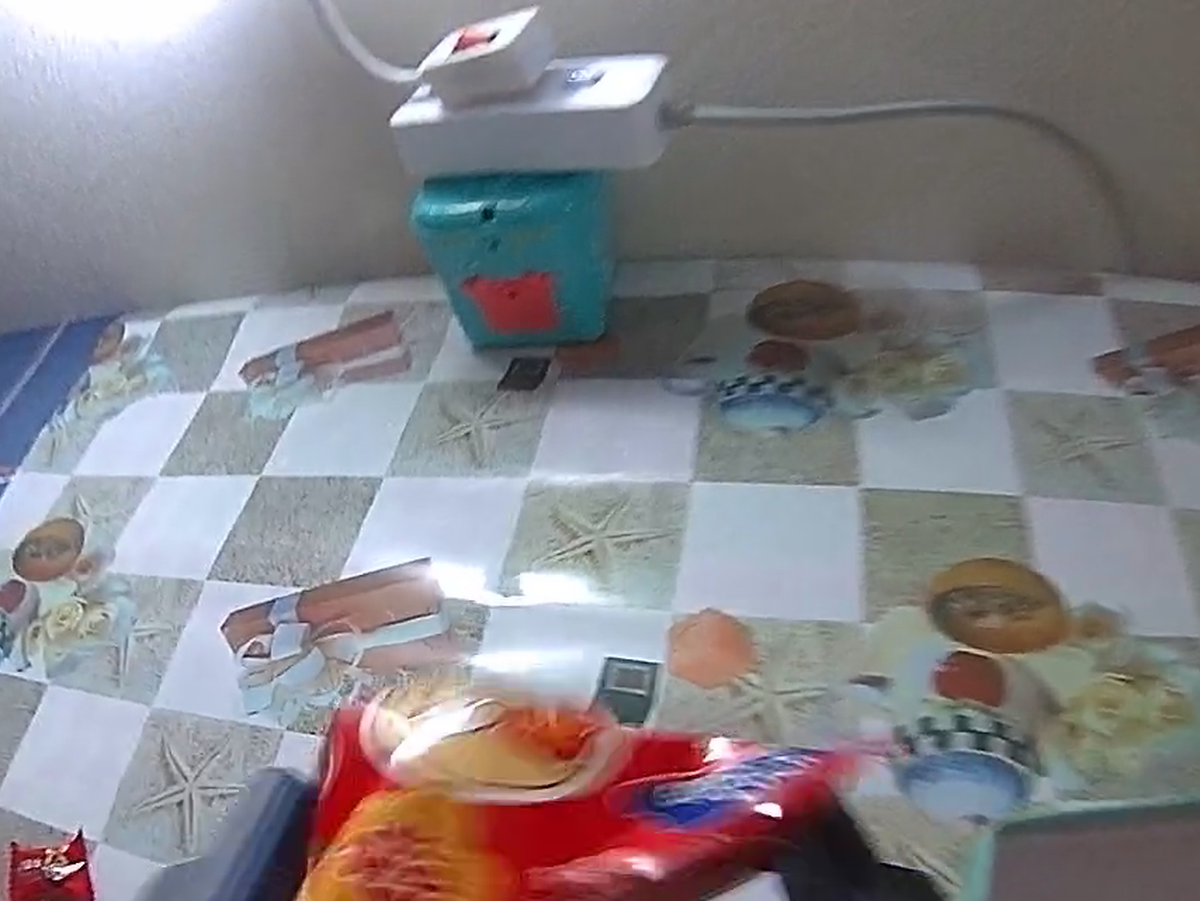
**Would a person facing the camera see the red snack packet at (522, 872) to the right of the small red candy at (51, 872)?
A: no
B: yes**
A

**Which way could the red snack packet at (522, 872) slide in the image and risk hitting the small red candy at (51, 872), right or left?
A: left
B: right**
A

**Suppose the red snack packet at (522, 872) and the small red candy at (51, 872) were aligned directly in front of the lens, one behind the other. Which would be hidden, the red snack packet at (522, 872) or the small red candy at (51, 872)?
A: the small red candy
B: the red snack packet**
A

